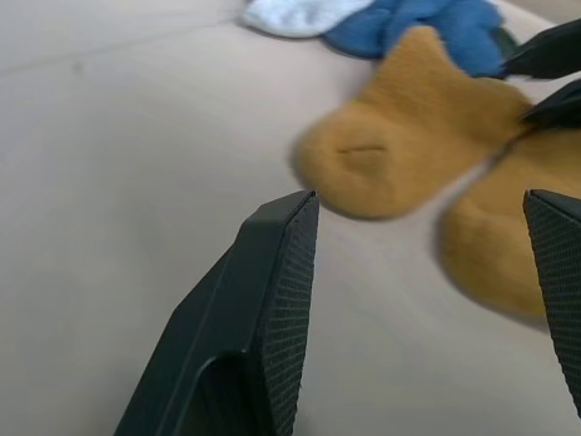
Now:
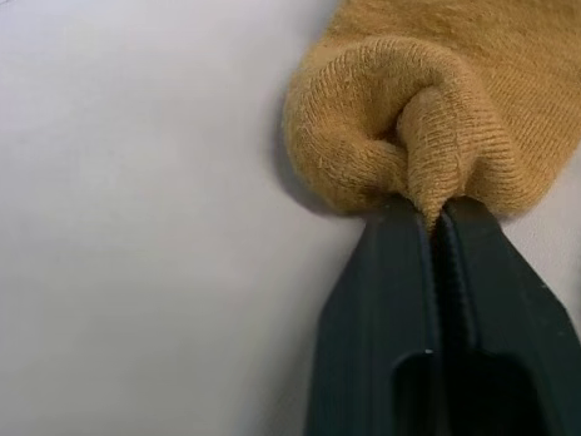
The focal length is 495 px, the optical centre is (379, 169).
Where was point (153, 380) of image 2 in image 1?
[262, 196]
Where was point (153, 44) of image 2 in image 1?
[267, 73]
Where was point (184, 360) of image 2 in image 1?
[275, 193]
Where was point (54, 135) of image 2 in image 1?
[218, 102]
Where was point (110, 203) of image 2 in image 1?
[246, 135]
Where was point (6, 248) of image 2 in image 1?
[200, 140]
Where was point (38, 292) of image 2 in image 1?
[215, 159]
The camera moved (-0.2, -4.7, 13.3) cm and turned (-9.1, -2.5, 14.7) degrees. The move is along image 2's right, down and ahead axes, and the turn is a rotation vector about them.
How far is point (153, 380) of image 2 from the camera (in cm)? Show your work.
Match in image 1: (262, 196)
Lens distortion: small
Corrected for the turn = (262, 196) rotated by (9.1, 2.5, -14.7) degrees = (285, 144)
Disparity in y = 144 − 380 = -236 px
Pixels from centre = 144 − 169 = -25 px
Depth = (focal length × move down − pixels from centre × move ahead) / disparity = (495 × (-4.7) − (-25) × 13.3) / (-236) = (-2326.5 − (-332.5)) / (-236) = -1994 / (-236) = 8.4 cm
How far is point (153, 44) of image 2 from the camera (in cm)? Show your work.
Match in image 1: (267, 73)
Lens distortion: small
Corrected for the turn = (267, 73) rotated by (9.1, 2.5, -14.7) degrees = (254, 21)
Disparity in x = 254 − 153 = 101 px
Pixels from centre = 254 − 379 = -125 px
Depth = (focal length × move right − pixels from centre × move ahead) / disparity = (495 × (-0.2) − (-125) × 13.3) / 101 = (-99 − (-1662.5)) / 101 = 1563.5 / 101 = 15.5 cm
